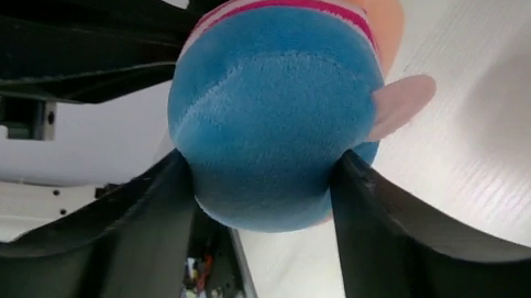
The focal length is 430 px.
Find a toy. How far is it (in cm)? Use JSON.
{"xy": [279, 89], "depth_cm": 11.6}
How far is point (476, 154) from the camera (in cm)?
25.6
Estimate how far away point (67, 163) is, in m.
0.786
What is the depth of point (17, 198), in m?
0.418
